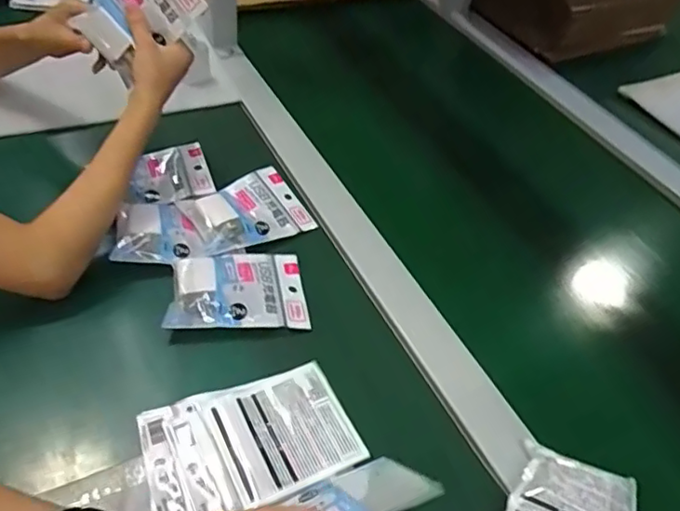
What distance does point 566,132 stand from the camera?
3.351 feet

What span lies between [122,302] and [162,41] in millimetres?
278

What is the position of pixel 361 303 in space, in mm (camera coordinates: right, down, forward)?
(24, 56, 707)

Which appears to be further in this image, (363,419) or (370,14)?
(370,14)

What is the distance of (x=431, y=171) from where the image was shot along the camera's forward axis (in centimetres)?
108.3

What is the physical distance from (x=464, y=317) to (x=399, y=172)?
32.0cm

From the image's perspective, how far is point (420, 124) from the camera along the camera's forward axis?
1045 millimetres

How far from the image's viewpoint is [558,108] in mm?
1019

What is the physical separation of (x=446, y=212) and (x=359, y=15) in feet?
1.216

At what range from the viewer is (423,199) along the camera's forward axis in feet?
3.605

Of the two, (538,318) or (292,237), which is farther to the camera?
(538,318)

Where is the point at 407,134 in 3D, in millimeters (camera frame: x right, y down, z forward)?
(115, -207, 1054)

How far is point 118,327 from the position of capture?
1.994 feet

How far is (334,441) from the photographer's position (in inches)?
19.28

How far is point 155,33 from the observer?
0.634 meters

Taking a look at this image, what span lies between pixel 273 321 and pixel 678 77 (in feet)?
2.565

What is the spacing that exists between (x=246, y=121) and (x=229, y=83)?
130 millimetres

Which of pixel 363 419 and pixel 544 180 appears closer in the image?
pixel 363 419

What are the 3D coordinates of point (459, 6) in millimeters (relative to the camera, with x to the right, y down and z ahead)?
(216, -452, 1133)

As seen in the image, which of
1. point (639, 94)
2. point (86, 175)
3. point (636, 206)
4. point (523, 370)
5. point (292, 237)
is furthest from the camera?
point (523, 370)

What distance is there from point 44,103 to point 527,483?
2.331 feet

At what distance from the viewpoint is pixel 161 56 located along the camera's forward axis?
0.640m

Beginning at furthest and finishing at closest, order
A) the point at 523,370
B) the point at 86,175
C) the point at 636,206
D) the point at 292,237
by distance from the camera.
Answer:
the point at 523,370 > the point at 636,206 > the point at 292,237 > the point at 86,175
